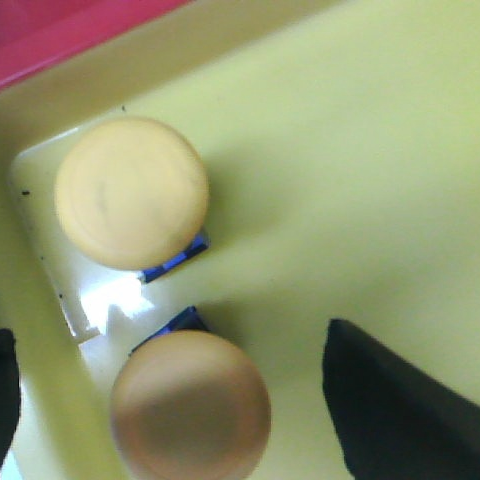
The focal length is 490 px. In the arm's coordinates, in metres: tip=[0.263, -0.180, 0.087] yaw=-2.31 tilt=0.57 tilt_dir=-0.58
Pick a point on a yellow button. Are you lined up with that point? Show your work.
Yellow button: at (132, 184)
Spot straight below the gripper: (176, 362)
Error right in the image ≈ -0.009 m
Error up in the image ≈ 0.042 m
Image right, in the arm's axes = (cos(yaw), sin(yaw)) = (cos(-2.31), sin(-2.31)) = (-0.674, -0.739)
Image up, in the arm's axes = (-sin(yaw), cos(yaw)) = (0.739, -0.674)
Move = error right × image right + error up × image up = -0.009 × (-0.674, -0.739) + 0.042 × (0.739, -0.674) = (0.037, -0.022) m
Goal = tip + move = (0.263, -0.180) + (0.037, -0.022) = (0.300, -0.202) m
Length of the move = √(0.037² + (-0.022)²) = 0.043 m
Lined up (within 0.02 m)? 0.043 ≥ 0.02, so no
